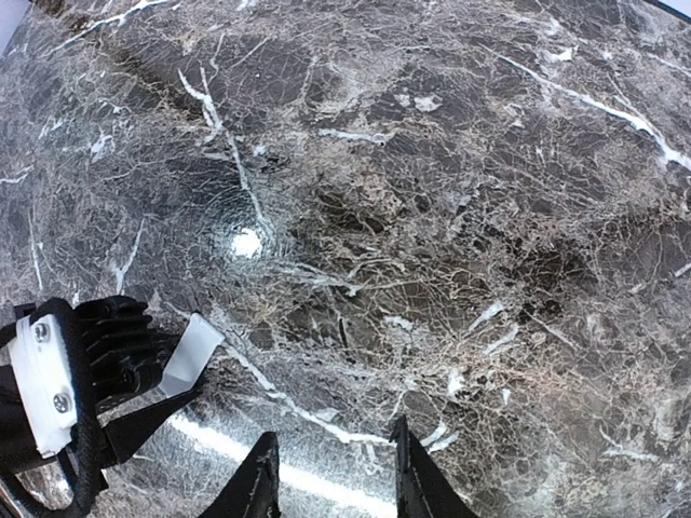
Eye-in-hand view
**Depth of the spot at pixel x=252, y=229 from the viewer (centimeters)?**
Along the camera's viewing axis, the spot at pixel x=252, y=229 is 22.3 cm out.

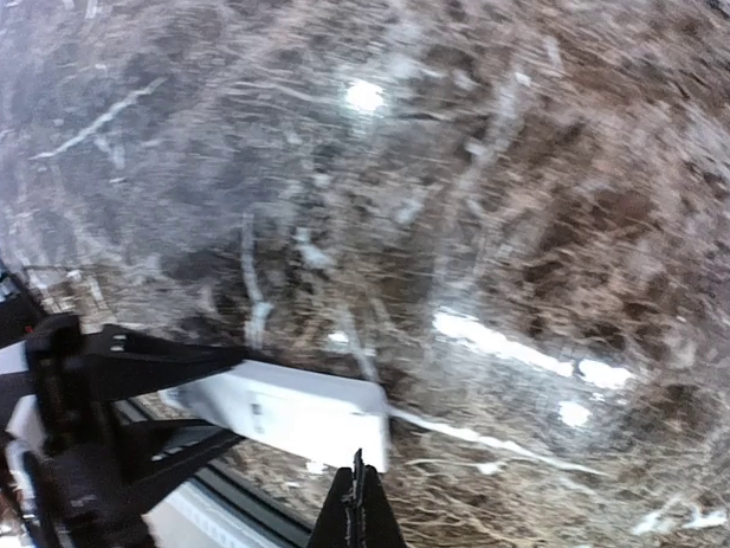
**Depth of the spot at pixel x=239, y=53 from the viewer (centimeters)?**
Along the camera's viewing axis, the spot at pixel x=239, y=53 is 15.7 cm out.

